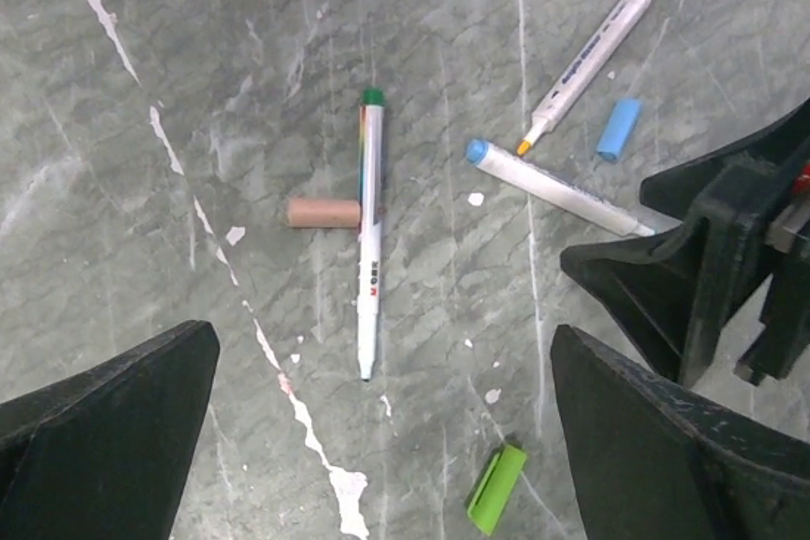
> Can you see if the white pen at column 371, row 98 is left of the fingertips?
Yes
> Relative to where the hand is now, is the blue cap at column 627, row 105 left or right? Tell me briefly.
Confirmed: right.
> How far ahead of your fingertips is the white pen at column 371, row 98, counting only the way the gripper faces? Give it in inches. Tell me briefly.
6.1 inches from the fingertips.
